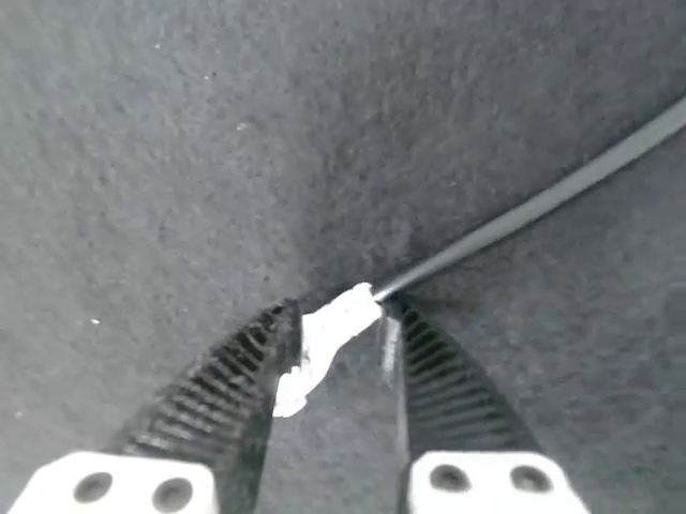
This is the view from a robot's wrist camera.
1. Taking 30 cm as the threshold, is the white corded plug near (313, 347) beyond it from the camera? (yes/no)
No
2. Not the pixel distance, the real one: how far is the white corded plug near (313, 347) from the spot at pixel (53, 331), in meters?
About 0.091 m
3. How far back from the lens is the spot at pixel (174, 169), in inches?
About 5.0 in
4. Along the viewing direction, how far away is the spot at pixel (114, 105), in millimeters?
About 124 mm
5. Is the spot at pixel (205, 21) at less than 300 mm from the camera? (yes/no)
Yes
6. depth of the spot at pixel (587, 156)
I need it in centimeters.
About 10.3 cm
